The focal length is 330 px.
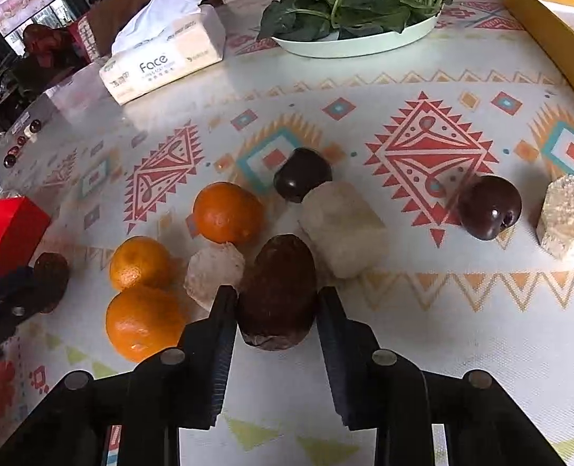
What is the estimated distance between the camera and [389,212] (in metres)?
0.148

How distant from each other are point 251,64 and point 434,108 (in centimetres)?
18.6

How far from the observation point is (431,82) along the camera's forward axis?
0.190 metres

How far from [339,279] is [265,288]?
0.134ft

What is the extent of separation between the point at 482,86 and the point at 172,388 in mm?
234

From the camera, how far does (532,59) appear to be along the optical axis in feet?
0.566

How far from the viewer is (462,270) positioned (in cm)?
12.1

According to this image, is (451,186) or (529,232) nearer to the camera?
(529,232)

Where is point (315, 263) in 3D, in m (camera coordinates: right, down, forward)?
(0.013, 0.013, 0.143)

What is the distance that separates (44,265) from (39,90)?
12.169 feet

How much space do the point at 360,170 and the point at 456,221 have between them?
5.8 cm

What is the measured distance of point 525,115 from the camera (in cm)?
15.0

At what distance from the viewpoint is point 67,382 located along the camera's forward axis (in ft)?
0.204

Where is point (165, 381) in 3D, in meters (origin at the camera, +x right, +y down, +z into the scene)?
(-0.029, 0.037, 0.069)

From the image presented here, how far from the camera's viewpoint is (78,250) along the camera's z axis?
0.687 feet

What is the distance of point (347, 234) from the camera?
121 millimetres

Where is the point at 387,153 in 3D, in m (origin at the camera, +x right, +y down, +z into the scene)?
(0.055, -0.043, 0.167)

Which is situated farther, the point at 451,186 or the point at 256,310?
the point at 451,186

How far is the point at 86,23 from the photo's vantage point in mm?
714

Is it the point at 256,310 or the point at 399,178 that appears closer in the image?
the point at 256,310

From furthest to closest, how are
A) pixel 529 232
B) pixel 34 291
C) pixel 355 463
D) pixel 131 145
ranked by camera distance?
pixel 131 145 → pixel 34 291 → pixel 529 232 → pixel 355 463

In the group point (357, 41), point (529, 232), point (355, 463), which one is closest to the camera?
point (355, 463)

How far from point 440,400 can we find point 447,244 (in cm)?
8.0
